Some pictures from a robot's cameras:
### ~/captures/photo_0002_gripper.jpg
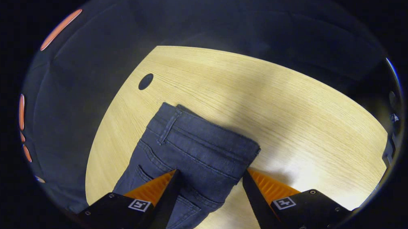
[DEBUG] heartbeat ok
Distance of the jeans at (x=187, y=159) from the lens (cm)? About 16.1 cm.
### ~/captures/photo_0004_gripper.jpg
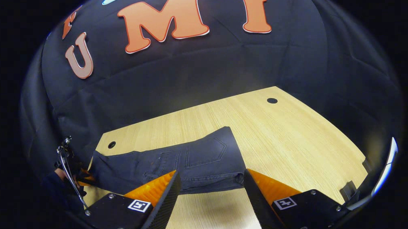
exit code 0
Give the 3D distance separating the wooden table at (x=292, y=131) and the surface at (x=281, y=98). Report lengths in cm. It's about 26.3 cm.
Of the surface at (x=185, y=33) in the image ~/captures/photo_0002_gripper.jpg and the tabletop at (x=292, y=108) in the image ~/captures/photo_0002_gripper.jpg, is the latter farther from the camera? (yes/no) no
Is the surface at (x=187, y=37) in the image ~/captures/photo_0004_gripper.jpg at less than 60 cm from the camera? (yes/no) yes
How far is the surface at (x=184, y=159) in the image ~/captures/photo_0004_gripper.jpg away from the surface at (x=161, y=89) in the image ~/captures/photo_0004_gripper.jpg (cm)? About 38.0 cm, straight-line.
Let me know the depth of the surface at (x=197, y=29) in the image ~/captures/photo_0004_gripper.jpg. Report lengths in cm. Somewhere near 40.7 cm.
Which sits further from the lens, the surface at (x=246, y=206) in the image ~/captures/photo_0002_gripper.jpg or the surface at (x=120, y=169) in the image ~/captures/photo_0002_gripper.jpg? That would be the surface at (x=120, y=169) in the image ~/captures/photo_0002_gripper.jpg.
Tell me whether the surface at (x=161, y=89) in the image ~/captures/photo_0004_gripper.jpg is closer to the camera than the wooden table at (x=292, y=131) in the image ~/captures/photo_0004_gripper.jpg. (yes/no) no
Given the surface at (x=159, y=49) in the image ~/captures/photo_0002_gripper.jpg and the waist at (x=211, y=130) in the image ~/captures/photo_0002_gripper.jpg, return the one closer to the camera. The waist at (x=211, y=130) in the image ~/captures/photo_0002_gripper.jpg, I think.
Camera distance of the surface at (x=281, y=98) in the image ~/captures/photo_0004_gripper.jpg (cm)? Approximately 57.6 cm.
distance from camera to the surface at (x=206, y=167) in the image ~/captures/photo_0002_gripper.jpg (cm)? Maybe 14.9 cm.
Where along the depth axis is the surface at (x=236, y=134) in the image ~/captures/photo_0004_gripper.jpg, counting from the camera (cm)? About 44.4 cm from the camera.
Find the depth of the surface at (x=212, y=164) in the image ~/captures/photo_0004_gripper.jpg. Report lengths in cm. That's 31.1 cm.
